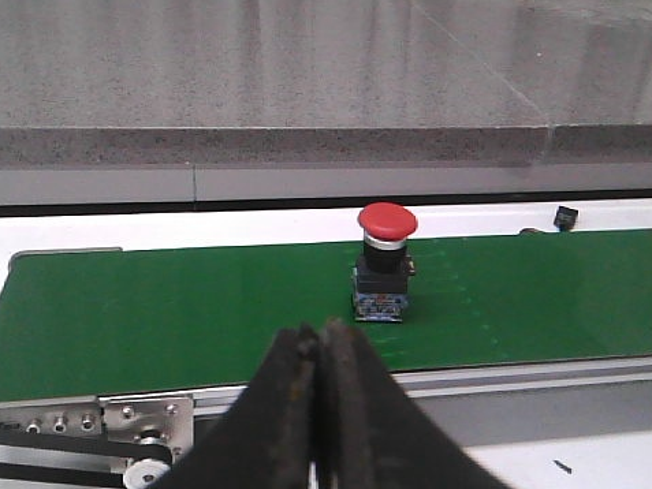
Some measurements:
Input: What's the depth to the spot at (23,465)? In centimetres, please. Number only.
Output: 37.4
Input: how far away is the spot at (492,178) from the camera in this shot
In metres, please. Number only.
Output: 0.742
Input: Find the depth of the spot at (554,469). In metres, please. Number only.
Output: 0.449
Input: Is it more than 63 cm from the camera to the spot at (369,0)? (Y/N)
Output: Y.
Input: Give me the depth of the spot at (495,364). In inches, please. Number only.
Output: 16.8
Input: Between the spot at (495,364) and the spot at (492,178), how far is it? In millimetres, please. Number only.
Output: 358
